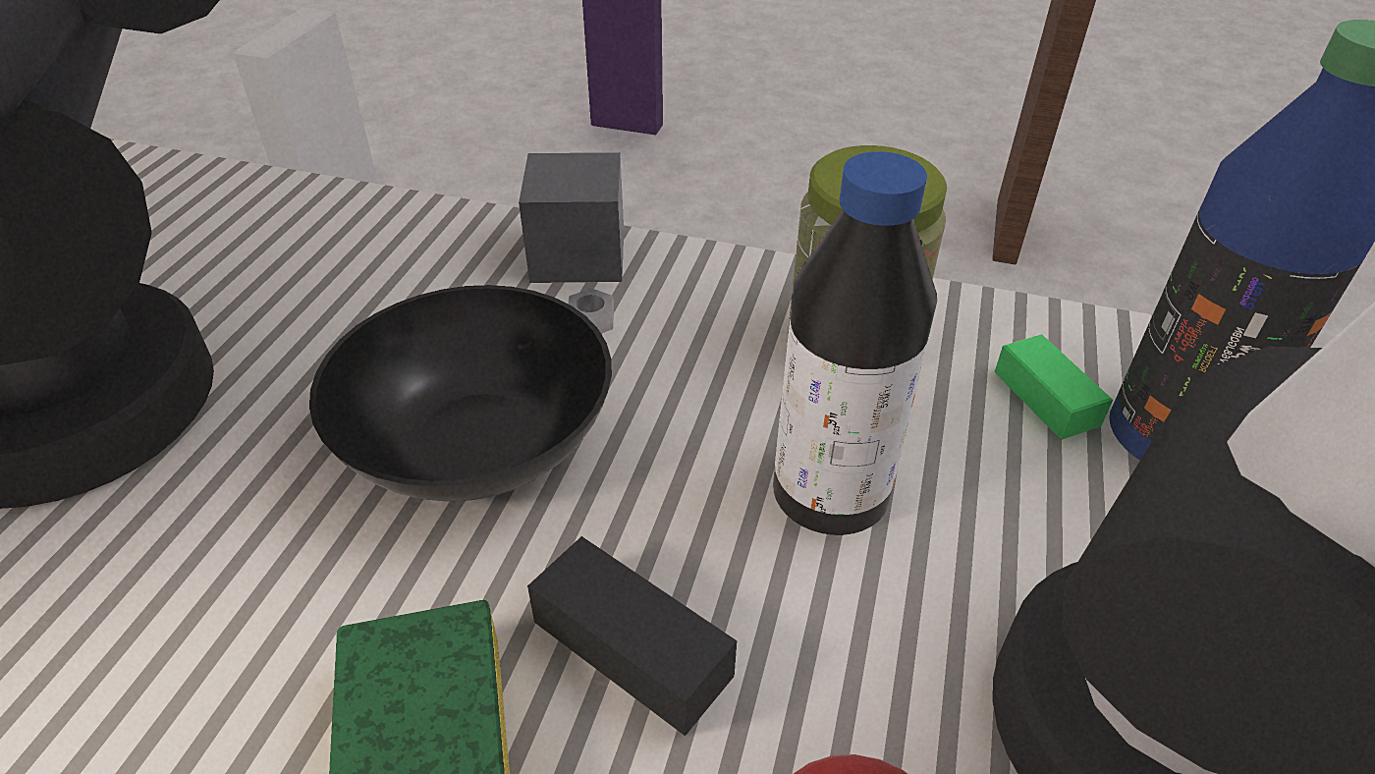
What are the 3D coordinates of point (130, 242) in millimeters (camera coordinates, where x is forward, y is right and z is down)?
(425, -256, -66)

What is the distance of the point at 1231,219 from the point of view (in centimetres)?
38.2

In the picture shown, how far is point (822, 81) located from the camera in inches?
100.99

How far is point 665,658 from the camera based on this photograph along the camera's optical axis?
1.164ft

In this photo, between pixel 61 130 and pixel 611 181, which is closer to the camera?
pixel 61 130

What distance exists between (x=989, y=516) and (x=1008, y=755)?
0.399ft

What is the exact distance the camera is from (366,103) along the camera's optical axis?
244.9cm

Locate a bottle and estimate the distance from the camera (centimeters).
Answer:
(1266, 241), 37.3 centimeters

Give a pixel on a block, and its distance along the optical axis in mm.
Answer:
(633, 634), 363 mm

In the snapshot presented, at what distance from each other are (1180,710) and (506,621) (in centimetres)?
25.5

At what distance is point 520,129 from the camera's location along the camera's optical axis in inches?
92.56

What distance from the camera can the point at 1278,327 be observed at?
393mm

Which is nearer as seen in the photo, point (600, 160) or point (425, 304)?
point (425, 304)

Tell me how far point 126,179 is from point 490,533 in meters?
0.23

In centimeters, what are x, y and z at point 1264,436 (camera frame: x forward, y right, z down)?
(25.3, 15.8, 1.4)

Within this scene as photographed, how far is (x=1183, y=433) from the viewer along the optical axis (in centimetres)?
29.1

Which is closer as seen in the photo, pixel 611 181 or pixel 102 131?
pixel 611 181

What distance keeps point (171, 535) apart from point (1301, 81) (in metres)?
3.05

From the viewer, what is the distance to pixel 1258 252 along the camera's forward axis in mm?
378
